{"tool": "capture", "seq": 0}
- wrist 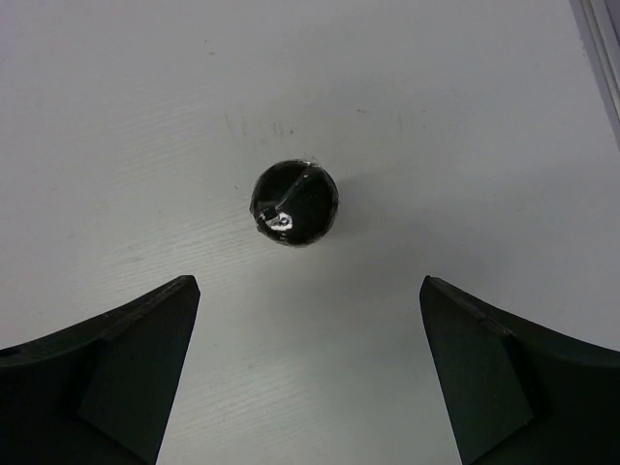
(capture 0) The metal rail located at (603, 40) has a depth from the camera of 291 mm.
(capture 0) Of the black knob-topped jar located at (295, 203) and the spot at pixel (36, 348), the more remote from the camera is the black knob-topped jar located at (295, 203).
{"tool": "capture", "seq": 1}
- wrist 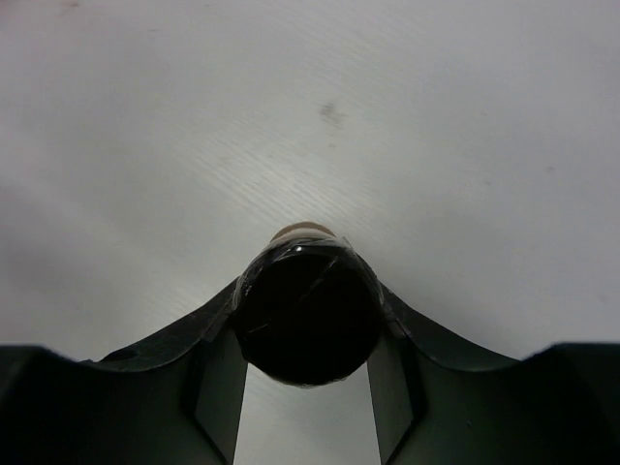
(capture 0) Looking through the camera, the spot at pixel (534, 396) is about 72 mm away.
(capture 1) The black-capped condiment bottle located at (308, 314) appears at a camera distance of 99 mm.
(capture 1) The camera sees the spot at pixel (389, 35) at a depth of 243 mm.
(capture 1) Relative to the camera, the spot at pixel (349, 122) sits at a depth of 243 mm.
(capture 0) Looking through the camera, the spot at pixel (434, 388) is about 275 mm away.
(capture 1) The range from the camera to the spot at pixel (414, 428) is 72 mm.
